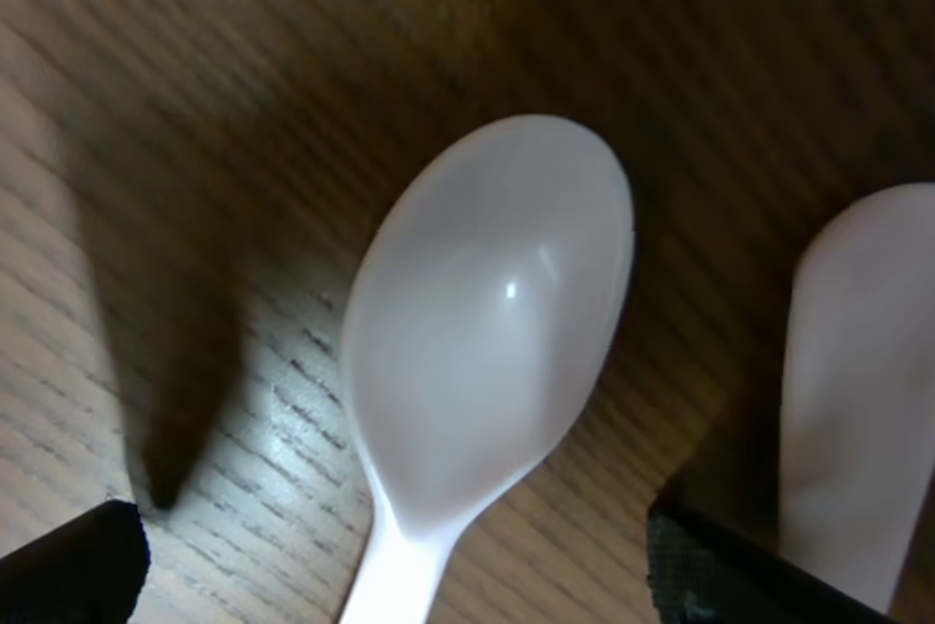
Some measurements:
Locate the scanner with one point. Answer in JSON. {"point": null}
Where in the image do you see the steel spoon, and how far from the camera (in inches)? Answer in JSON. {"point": null, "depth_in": null}
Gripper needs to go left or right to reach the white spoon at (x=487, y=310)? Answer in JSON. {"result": "right"}
